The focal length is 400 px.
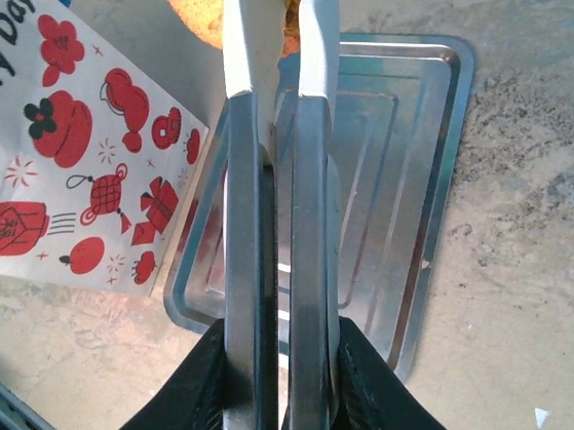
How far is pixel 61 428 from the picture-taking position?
447 mm

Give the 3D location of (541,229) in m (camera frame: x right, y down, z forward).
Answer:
(0.213, 0.012, 0.340)

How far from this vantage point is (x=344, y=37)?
44.5cm

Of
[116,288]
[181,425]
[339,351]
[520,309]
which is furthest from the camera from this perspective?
[116,288]

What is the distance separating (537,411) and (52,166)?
1.353 feet

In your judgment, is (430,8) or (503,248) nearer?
(503,248)

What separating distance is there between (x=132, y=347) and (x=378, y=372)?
43.4cm

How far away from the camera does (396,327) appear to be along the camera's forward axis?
1.170 feet

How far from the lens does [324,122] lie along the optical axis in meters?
0.09

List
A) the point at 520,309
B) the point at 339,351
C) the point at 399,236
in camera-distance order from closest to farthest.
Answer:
the point at 339,351
the point at 520,309
the point at 399,236

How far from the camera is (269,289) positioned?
0.273 feet

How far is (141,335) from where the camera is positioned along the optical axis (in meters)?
0.44

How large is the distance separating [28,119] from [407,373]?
34.9 cm

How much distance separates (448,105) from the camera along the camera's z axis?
1.275ft

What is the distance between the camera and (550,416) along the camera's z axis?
0.31 meters

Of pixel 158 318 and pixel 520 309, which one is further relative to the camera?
pixel 158 318

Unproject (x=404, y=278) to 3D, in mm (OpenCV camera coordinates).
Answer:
(105, 57, 366)

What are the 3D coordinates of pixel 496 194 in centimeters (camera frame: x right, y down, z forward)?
(18.5, -1.8, 35.8)

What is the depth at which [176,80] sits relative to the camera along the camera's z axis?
0.52 m

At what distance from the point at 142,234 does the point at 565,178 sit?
396 millimetres

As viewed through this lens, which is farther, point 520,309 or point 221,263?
point 221,263

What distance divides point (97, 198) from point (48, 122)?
82mm

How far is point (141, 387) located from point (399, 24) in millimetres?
479
